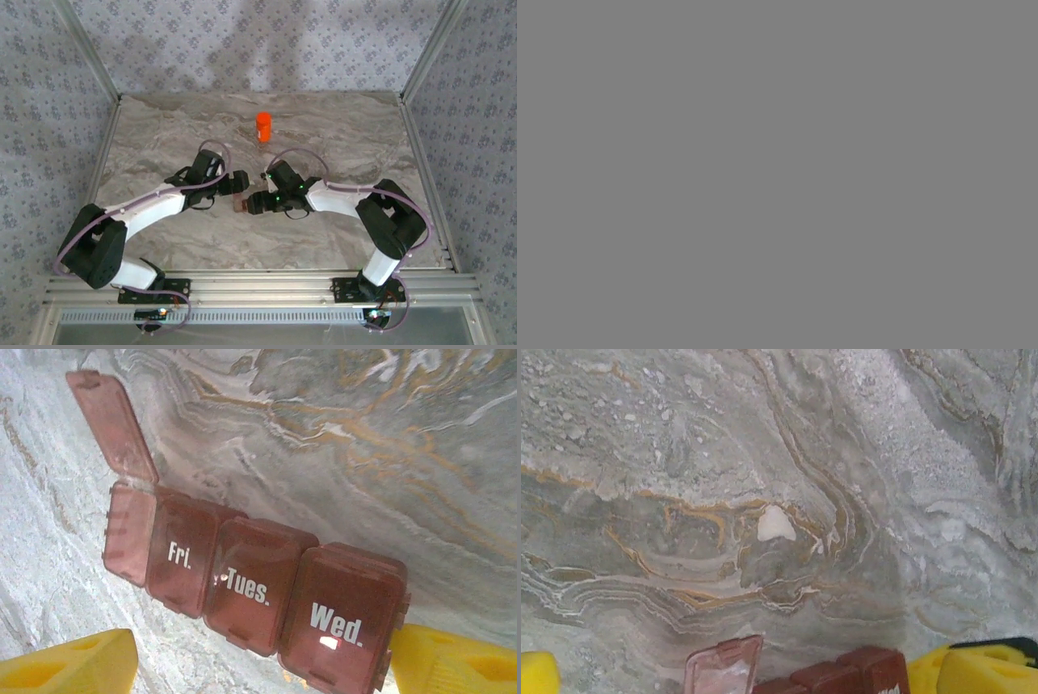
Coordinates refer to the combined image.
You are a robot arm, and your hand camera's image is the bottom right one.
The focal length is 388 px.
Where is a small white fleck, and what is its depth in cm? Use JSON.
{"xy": [775, 524], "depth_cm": 19.0}
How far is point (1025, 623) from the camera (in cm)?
27.5
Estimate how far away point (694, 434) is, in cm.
17.6
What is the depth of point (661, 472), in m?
0.167
